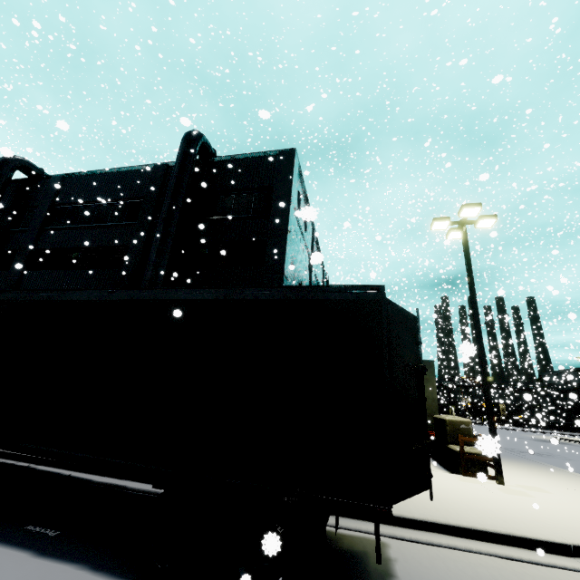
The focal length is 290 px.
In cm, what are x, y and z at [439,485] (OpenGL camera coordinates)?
(438, -574, -852)

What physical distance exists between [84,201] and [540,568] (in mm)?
24239

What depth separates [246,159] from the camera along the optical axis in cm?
1675

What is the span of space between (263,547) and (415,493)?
7.39 feet

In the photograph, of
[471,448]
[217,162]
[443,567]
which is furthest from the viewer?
[217,162]

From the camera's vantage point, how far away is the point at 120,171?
61.5 ft

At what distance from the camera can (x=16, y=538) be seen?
14.5 ft

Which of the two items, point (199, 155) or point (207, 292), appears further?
point (199, 155)

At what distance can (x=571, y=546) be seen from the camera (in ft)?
17.1

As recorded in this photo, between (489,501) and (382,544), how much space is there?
4.10m

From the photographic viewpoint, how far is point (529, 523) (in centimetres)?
610

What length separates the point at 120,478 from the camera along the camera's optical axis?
7.30 m

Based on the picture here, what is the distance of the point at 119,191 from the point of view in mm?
18094

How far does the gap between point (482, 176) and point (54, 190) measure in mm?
23967

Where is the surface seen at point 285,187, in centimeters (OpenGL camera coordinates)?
(-26, 539, -1520)

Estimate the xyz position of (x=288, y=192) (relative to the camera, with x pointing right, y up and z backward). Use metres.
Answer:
(-0.07, 5.05, -15.02)

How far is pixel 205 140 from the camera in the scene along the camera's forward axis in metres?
16.8

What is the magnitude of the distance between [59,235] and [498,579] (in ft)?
76.4

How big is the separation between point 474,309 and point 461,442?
487 cm

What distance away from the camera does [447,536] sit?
559 centimetres

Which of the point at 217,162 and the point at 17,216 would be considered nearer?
the point at 217,162

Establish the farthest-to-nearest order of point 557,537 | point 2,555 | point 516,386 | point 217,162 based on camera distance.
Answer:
point 516,386 > point 217,162 > point 557,537 > point 2,555
